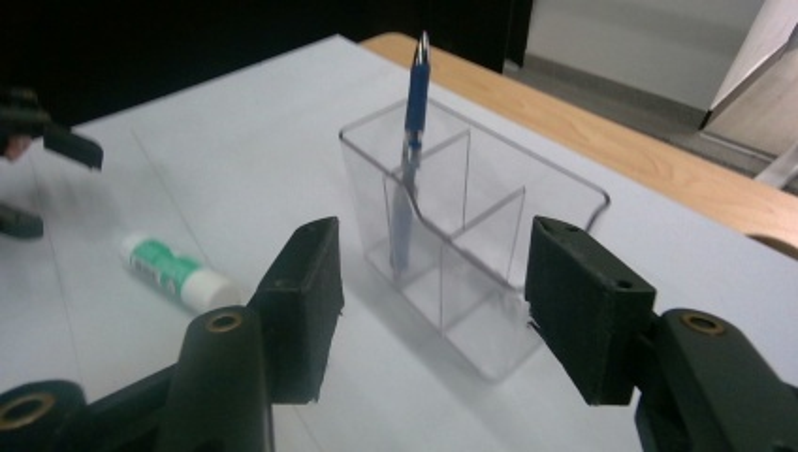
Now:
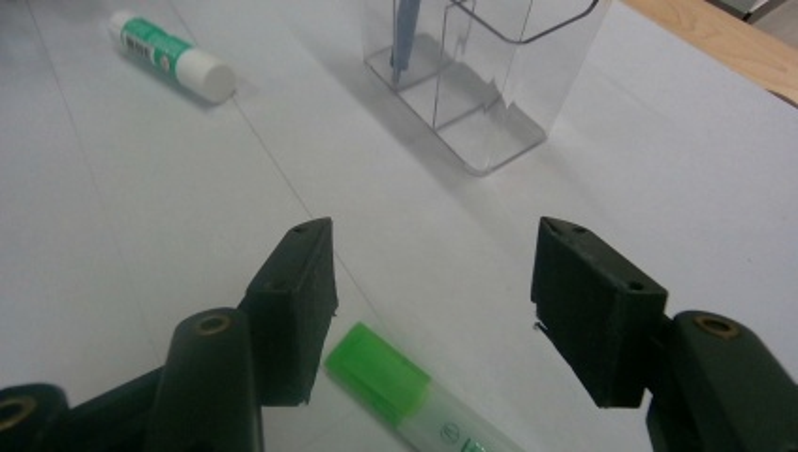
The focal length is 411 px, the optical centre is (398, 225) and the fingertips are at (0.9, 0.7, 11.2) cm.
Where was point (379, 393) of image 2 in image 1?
out of view
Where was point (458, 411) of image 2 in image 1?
out of view
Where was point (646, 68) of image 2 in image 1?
[640, 231]
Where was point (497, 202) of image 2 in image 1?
[517, 412]
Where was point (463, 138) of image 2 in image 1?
[474, 337]
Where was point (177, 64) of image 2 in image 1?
[183, 289]
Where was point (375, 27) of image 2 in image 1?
[372, 216]
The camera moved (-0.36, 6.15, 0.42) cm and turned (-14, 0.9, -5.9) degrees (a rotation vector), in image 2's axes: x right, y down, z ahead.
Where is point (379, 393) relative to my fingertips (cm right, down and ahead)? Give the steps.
Match in image 1: out of view, so can't triangulate
Depth by eye ≈ 16.1 cm
Right of the camera = (x - centre x) * depth / focal length = (379 - 398) * 16.1 / 411 = -0.7 cm
Down from the camera = (y - centre y) * depth / focal length = (393 - 225) * 16.1 / 411 = 6.6 cm
From the fingertips = (right, down, depth) - fingertips = (-0.7, 6.6, 16.1) - (0.9, 0.7, 11.2) = (-1.6, 5.9, 4.9) cm
Would closing now pinch that exact spot? no
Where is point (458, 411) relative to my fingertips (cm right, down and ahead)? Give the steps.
Match in image 1: out of view, so can't triangulate
Depth by eye ≈ 15.8 cm
Right of the camera = (x - centre x) * depth / focal length = (458 - 398) * 15.8 / 411 = 2.3 cm
Down from the camera = (y - centre y) * depth / focal length = (411 - 225) * 15.8 / 411 = 7.2 cm
From the fingertips = (right, down, depth) - fingertips = (2.3, 7.2, 15.8) - (0.9, 0.7, 11.2) = (1.4, 6.5, 4.6) cm
Would closing now pinch that exact spot? no
